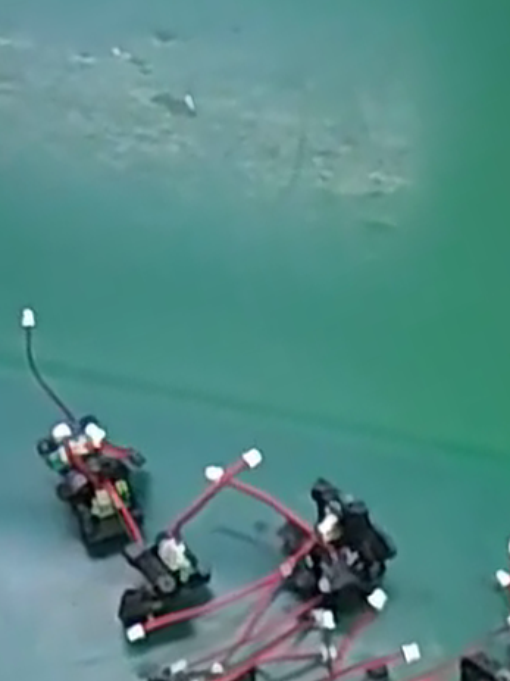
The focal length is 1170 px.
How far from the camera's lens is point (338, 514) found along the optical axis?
14.82 inches

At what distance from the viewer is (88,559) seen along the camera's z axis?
39.9cm

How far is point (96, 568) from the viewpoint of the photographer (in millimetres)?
398

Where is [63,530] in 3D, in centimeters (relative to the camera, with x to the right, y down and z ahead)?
(-6.3, 6.2, 40.5)

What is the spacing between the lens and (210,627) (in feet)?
1.27

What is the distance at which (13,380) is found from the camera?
1.421 feet

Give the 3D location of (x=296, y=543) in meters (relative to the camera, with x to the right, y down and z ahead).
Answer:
(0.014, 0.063, 0.381)

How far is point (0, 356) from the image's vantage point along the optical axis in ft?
1.44

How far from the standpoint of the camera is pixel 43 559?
0.40 metres

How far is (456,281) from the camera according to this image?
0.87 meters

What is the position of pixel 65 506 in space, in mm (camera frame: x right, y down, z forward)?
(-62, 54, 403)

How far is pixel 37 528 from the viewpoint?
40.7 cm
